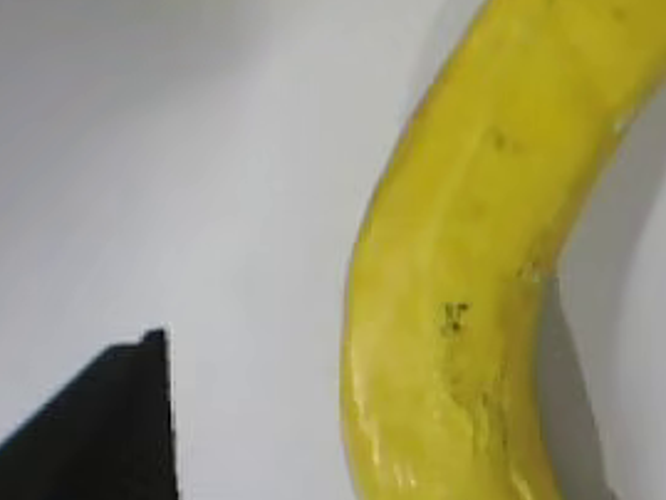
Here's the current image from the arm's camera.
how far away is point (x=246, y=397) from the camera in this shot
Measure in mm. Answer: about 264mm
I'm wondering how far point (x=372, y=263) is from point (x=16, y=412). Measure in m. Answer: about 0.106m
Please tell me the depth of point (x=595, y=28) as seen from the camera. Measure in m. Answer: about 0.195m
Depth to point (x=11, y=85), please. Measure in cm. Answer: about 26.6cm
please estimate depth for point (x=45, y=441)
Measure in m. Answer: about 0.098m
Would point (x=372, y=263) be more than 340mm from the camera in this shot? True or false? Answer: false
